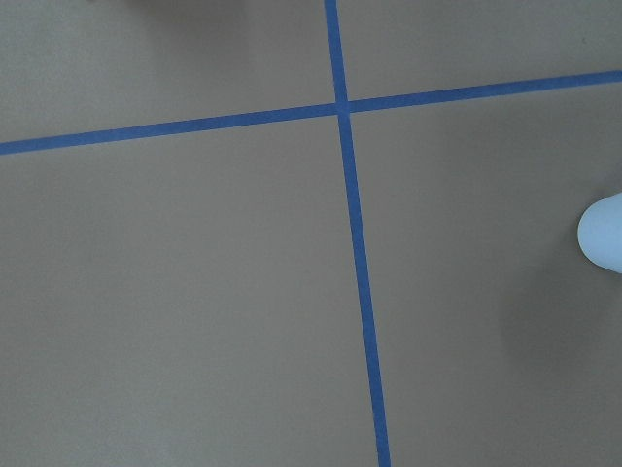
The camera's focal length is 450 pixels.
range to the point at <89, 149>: 0.374 meters
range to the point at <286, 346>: 0.374 meters
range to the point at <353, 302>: 0.374 meters
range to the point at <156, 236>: 0.374 meters
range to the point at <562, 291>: 0.372 meters
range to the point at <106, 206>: 0.374 meters
